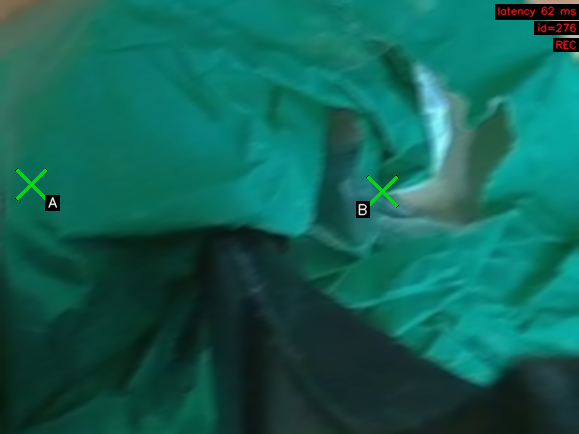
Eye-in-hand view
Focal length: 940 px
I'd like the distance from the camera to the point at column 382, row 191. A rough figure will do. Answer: The point at column 382, row 191 sits about 15 centimetres away.
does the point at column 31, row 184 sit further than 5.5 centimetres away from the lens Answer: Yes.
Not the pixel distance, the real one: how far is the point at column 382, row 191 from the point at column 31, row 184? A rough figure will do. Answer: It's about 6 centimetres.
